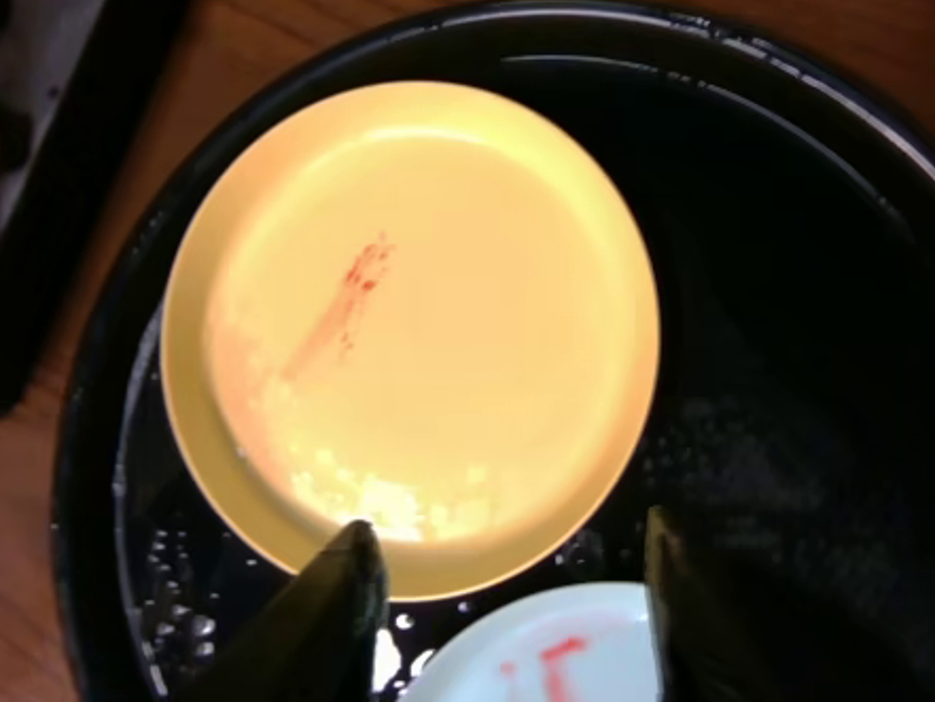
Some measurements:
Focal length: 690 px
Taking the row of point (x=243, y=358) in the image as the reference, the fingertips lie below it.
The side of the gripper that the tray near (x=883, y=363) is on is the right.
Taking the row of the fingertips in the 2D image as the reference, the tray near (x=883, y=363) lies above it.
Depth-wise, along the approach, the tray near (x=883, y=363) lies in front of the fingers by 5 in.
